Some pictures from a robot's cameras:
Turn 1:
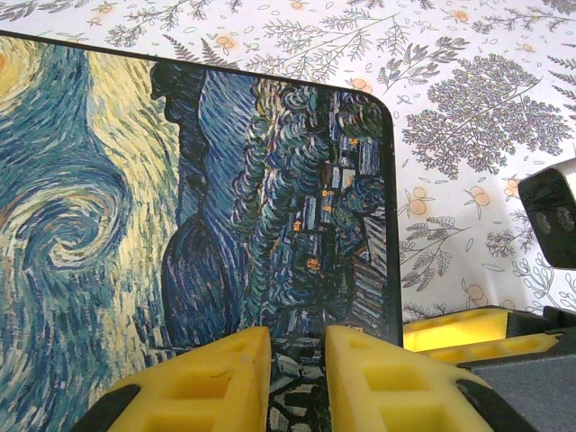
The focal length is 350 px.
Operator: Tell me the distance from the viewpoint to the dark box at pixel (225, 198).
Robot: ~113 mm
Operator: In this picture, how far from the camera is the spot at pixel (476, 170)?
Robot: ~242 mm
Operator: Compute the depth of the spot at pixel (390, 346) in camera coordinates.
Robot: ~77 mm
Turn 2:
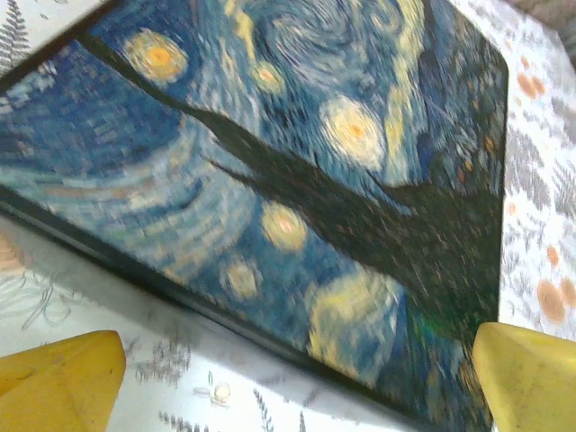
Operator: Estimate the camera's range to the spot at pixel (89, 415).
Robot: ~80 mm
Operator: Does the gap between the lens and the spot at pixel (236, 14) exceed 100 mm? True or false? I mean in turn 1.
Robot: True
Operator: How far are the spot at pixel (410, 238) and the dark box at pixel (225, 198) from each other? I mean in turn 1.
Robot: ~138 mm
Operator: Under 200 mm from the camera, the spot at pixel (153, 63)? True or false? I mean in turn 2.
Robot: True
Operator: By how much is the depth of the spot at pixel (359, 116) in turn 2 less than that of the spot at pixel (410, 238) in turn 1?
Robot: 73 mm
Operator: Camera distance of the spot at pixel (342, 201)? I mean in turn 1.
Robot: ~117 mm
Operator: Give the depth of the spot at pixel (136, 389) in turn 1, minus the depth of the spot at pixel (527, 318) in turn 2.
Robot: -233 mm
